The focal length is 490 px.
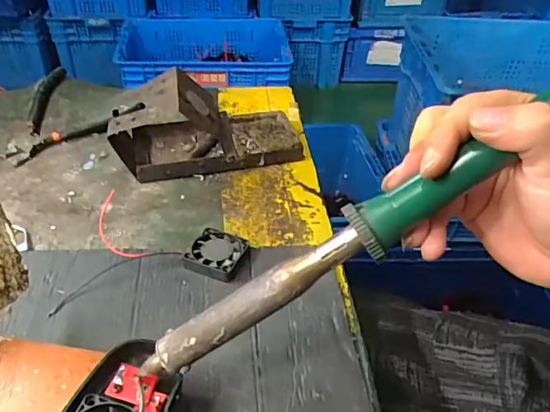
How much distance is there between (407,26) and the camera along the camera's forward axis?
43.76 inches

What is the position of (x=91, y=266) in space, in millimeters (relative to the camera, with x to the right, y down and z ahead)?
(-137, 45, 366)

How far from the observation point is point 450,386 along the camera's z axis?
1.222ft

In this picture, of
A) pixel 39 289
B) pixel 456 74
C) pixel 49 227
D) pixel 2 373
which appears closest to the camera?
pixel 2 373

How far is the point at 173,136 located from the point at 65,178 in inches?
4.42

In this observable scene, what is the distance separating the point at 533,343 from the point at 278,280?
0.859 ft

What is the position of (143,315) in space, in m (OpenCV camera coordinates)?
(-0.090, 0.075, 0.336)

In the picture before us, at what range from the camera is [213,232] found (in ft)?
1.282

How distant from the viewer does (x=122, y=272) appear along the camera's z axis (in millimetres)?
360

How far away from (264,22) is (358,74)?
470 millimetres

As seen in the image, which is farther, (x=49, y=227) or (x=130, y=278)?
(x=49, y=227)

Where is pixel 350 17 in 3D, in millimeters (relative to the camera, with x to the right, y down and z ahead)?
(286, -712, 1849)

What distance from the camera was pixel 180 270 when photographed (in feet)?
1.213

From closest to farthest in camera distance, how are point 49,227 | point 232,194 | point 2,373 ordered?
1. point 2,373
2. point 49,227
3. point 232,194

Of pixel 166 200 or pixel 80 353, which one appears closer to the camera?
pixel 80 353

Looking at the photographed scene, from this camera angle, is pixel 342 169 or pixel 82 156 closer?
pixel 82 156

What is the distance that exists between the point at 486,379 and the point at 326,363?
14.3 cm

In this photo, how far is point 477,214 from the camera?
0.938 ft

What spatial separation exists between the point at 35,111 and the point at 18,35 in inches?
61.75

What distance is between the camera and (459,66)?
1.194 metres

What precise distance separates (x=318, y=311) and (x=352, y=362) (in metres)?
0.042

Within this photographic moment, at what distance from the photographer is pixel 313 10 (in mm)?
1810

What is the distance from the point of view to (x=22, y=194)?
0.433 m
